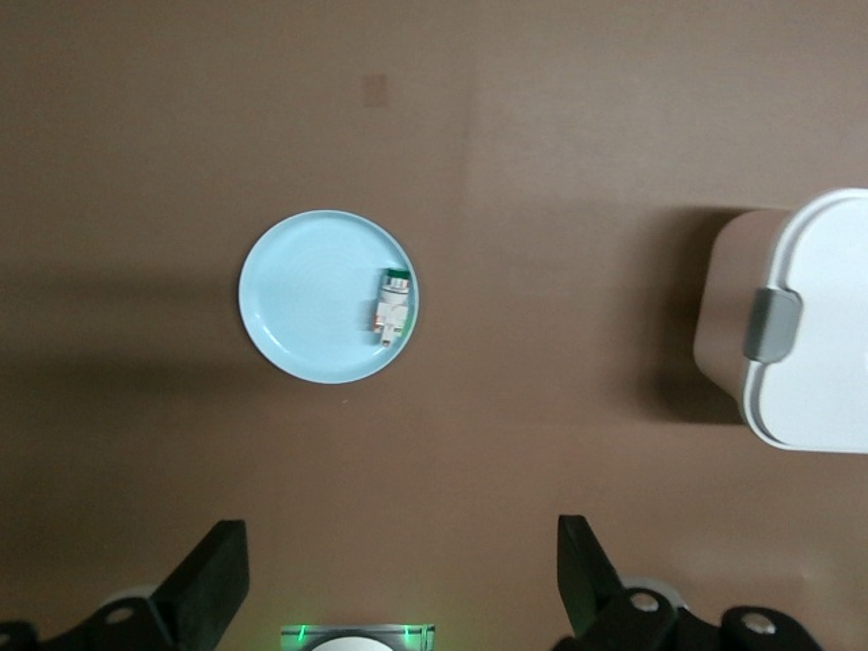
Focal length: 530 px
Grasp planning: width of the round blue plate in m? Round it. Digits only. 0.19
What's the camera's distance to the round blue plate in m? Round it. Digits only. 0.56
